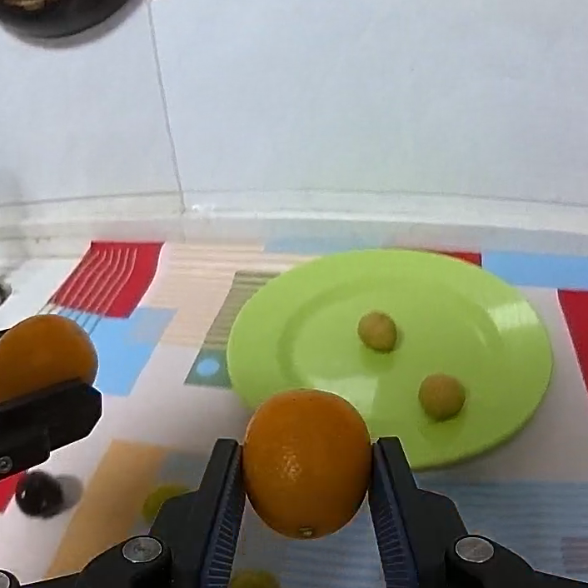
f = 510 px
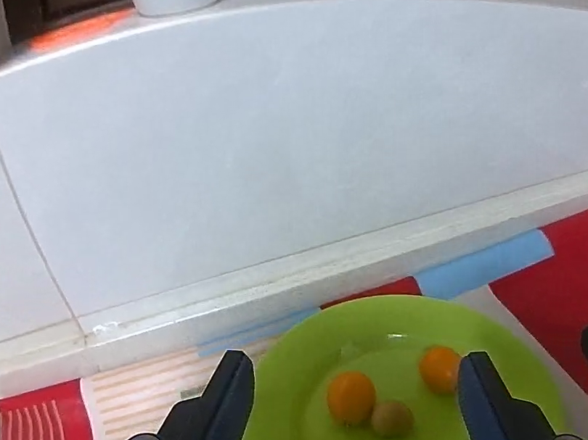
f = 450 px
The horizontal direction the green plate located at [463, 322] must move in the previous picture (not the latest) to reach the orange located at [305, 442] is left.
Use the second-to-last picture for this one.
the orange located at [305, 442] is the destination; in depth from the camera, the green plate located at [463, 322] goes closer
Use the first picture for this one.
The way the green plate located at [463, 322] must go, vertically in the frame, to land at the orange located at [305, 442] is down.
